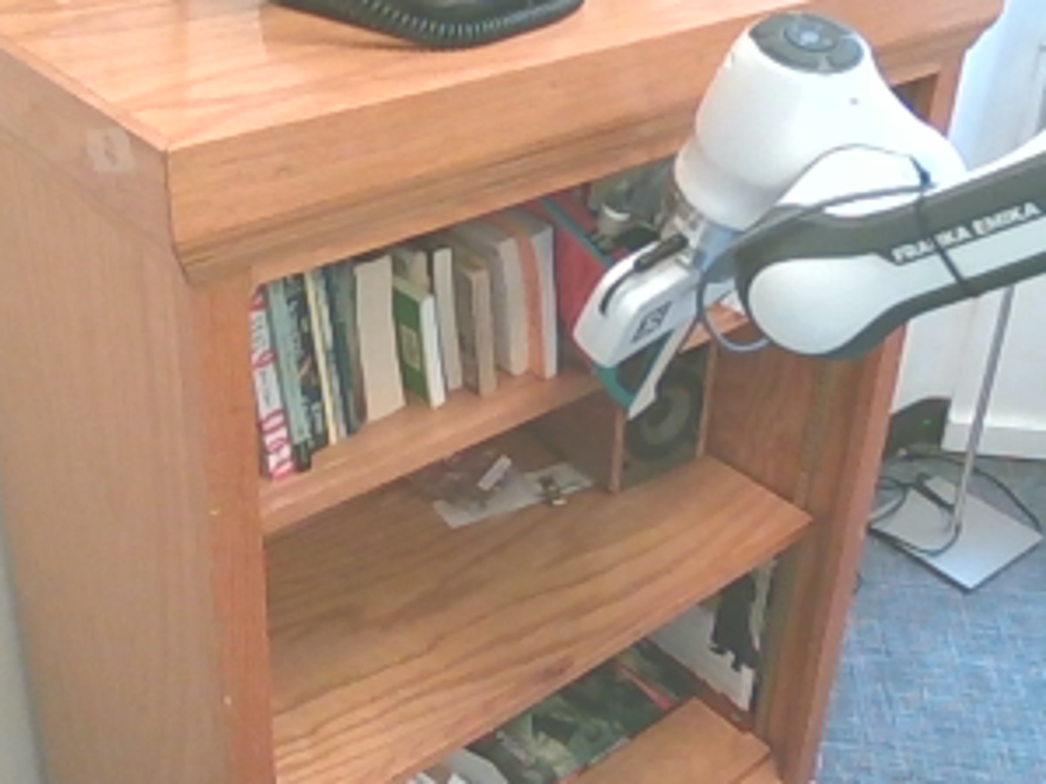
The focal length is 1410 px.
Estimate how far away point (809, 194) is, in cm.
81.6
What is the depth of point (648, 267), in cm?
93.0
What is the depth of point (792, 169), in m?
0.870
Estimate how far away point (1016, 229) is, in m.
0.718
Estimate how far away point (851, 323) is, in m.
0.788
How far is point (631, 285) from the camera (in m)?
0.928
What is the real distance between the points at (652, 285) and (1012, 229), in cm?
26.6
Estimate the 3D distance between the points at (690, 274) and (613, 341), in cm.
6.9
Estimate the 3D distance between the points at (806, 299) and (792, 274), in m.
0.016
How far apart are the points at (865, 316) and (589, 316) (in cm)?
22.1
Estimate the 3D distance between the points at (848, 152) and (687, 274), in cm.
14.8
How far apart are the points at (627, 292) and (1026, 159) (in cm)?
28.9
